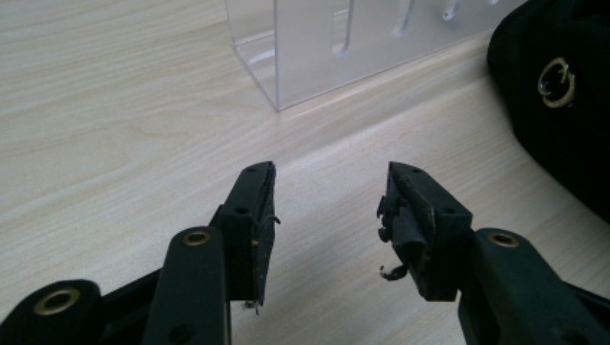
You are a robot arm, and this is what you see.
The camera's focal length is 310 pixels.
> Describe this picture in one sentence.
Two black gripper fingers reach over a pale wood-grain surface, with a clear slotted plastic piece at the top and a dark item with a metal ring at the right.
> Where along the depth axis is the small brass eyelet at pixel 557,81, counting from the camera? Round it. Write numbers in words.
Seventeen centimetres
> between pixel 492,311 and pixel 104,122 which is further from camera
Pixel 104,122
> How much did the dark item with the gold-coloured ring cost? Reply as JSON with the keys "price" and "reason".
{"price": null, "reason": "The photo doesn't show what the item cost."}
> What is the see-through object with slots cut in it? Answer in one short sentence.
It is a clear plastic panel or stand with a bent edge.
